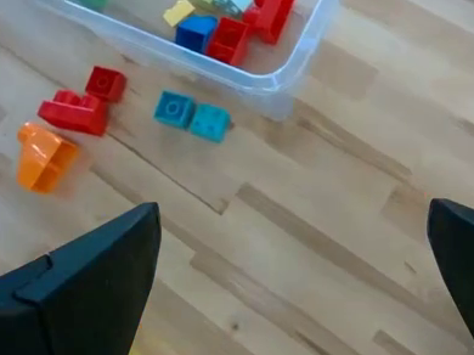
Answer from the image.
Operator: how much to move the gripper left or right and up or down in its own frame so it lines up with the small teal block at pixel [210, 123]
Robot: 6.9 centimeters left and 5.4 centimeters down
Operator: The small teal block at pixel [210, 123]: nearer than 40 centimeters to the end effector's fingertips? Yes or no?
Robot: yes
